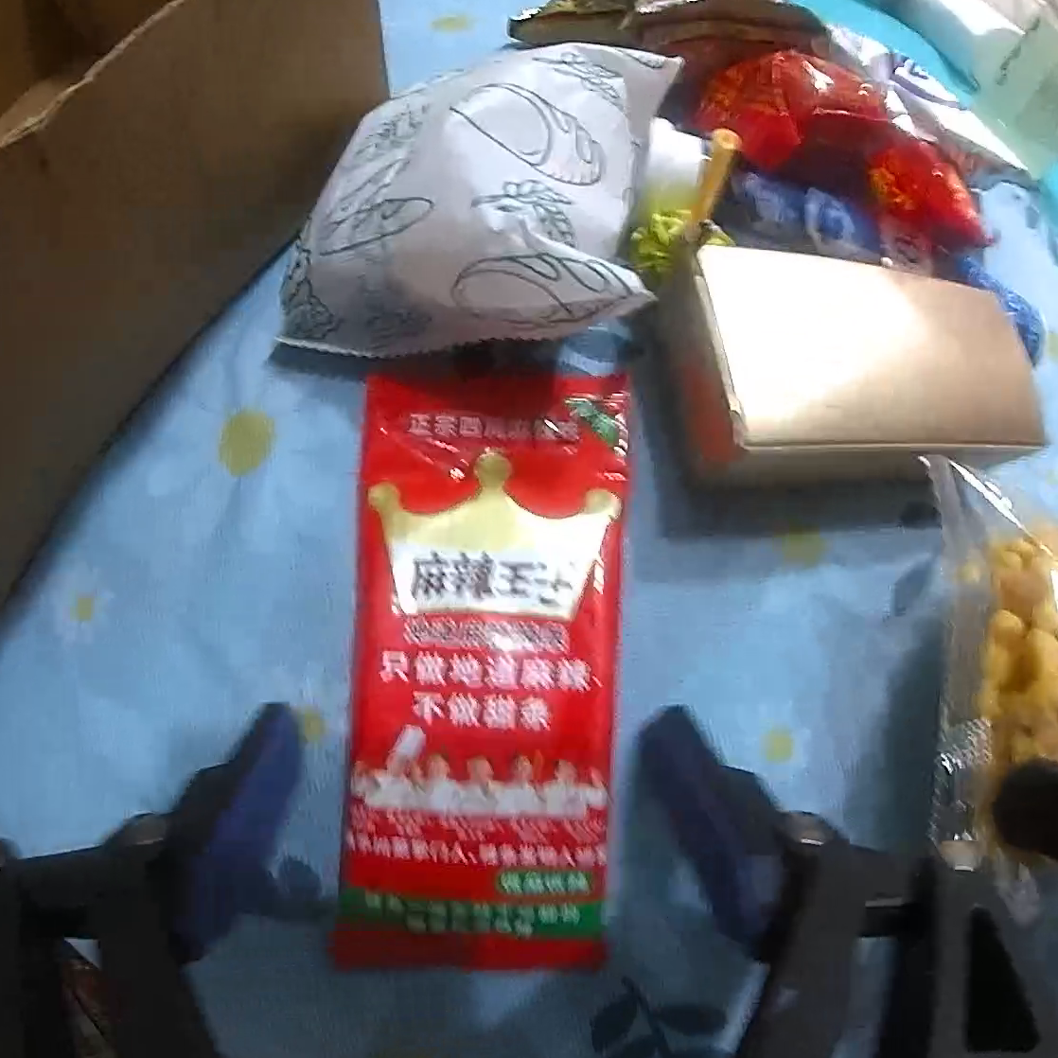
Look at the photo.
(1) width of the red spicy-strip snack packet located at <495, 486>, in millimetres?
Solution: The real-world width of the red spicy-strip snack packet located at <495, 486> is close to 51 millimetres.
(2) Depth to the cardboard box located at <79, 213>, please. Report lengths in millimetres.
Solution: The distance from the camera to the cardboard box located at <79, 213> is 71 millimetres.
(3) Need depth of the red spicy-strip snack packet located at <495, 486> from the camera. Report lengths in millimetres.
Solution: The red spicy-strip snack packet located at <495, 486> appears at a camera distance of 119 millimetres.
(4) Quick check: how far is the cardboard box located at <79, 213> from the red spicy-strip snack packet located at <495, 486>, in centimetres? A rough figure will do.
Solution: Going straight from the cardboard box located at <79, 213> to the red spicy-strip snack packet located at <495, 486> covers 10 centimetres.
